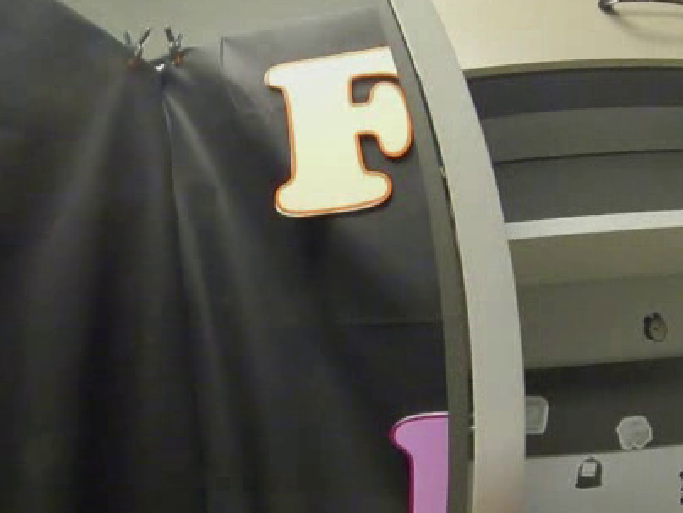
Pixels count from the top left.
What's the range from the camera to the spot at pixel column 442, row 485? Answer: Roughly 58.6 cm from the viewpoint.
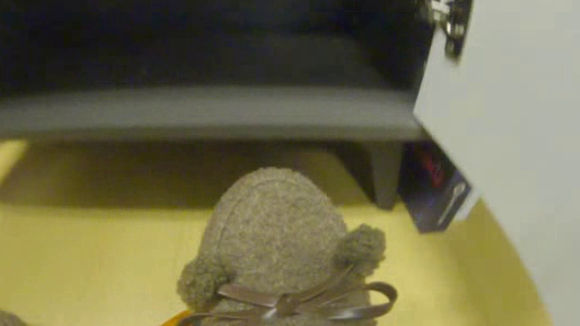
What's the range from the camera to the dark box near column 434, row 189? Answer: Roughly 31.9 cm from the viewpoint.
